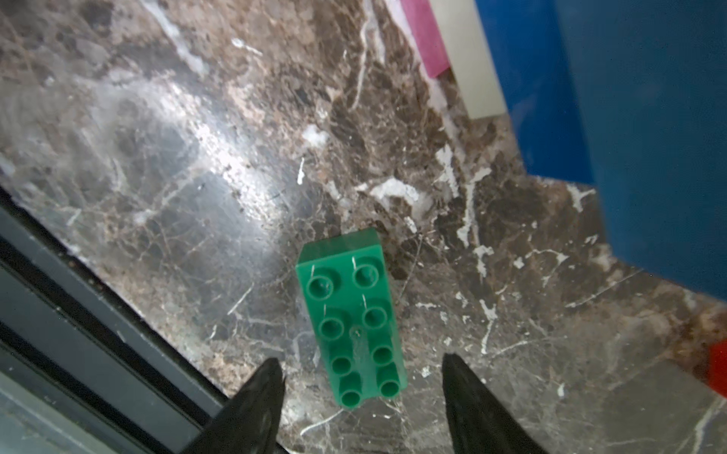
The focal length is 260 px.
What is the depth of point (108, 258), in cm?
10.2
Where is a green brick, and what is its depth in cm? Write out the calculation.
Position in the image: (342, 267)
Opposite edges: (313, 329), (393, 310)
Apparent size = √((393 − 313)² + (329 − 310)²) = 82 px
True size ≈ 3.0 cm
Depth = focal length × true size ÷ apparent size = 260 × 3.0 ÷ 82 = 9.5 cm
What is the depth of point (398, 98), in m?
0.095
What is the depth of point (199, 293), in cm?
10.9
